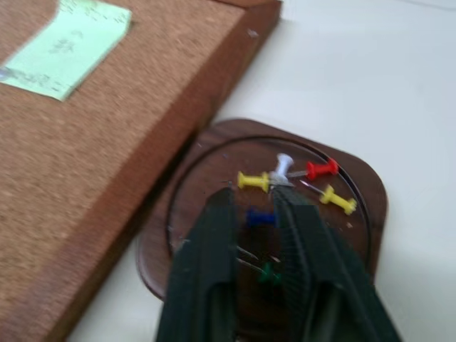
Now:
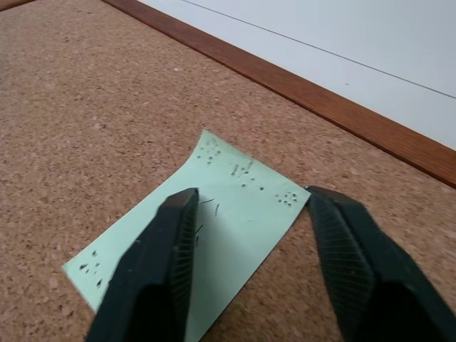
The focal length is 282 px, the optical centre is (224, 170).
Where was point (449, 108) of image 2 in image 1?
out of view
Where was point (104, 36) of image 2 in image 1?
out of view
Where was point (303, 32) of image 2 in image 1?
out of view
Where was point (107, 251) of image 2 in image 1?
[14, 65]
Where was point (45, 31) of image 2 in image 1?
out of view
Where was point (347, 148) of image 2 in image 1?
out of view
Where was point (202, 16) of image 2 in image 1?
out of view
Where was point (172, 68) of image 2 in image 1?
out of view
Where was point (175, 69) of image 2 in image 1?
out of view
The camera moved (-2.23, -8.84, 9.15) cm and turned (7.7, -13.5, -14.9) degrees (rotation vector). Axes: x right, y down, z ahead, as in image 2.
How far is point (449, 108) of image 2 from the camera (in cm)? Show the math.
In image 1: out of view, so can't triangulate
Estimated depth ≈ 14.3 cm
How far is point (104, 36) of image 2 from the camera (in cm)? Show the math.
In image 1: out of view, so can't triangulate
Estimated depth ≈ 19.7 cm
